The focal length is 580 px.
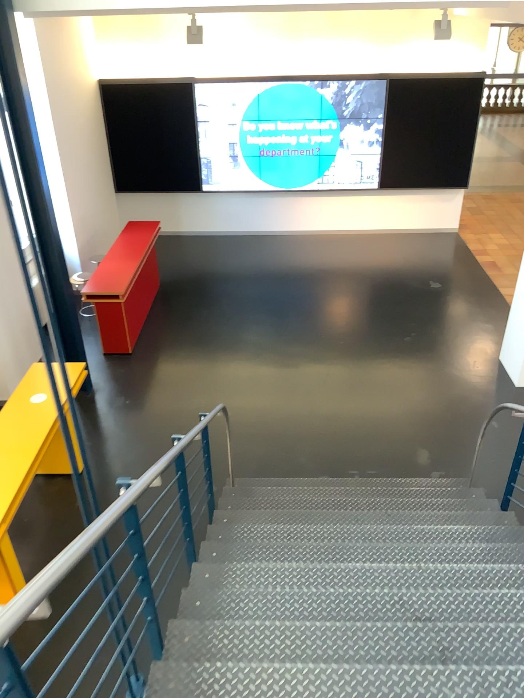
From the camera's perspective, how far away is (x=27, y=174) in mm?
1405

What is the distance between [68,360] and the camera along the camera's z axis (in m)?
1.61

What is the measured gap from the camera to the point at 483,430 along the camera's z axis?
4664mm

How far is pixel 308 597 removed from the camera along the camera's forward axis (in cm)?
284

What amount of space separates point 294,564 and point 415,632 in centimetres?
89

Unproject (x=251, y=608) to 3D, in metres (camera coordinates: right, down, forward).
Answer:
(-0.05, 1.25, 2.72)

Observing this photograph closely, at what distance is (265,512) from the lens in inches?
165

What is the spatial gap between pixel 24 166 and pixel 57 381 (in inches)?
23.0

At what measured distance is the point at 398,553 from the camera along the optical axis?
3.39 metres

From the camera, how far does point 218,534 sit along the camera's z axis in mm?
3736

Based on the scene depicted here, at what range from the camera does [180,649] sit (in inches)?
91.8

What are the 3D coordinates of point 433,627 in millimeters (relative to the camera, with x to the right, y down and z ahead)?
(757, 1251, 2545)

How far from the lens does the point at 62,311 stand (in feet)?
5.15

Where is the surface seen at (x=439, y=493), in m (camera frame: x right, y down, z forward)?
(1.42, 1.21, 4.62)
